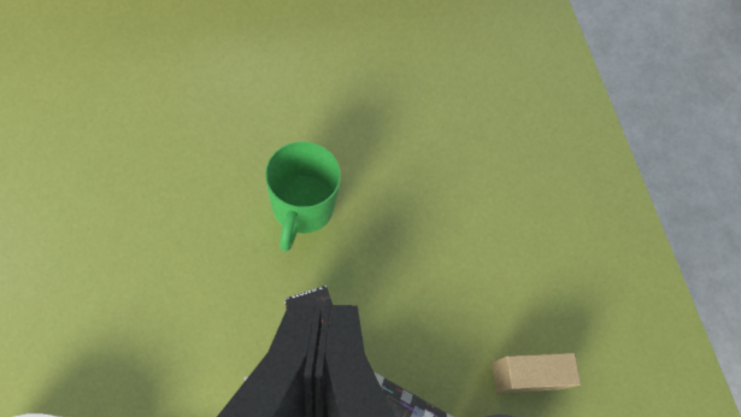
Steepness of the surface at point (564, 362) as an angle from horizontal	0°
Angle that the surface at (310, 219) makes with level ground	88°
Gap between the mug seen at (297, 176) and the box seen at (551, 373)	0.223 m
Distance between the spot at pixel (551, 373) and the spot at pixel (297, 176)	0.328 m
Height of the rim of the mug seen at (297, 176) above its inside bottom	0.063 m
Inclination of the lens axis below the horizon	64°
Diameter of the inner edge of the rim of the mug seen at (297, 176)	0.070 m
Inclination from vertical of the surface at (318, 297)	90°
